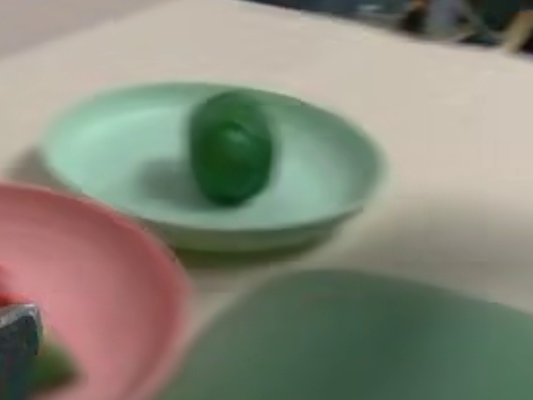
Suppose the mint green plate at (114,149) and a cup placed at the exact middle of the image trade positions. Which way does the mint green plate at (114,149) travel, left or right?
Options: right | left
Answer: right
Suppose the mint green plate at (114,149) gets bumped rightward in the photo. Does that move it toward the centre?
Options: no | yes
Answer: yes
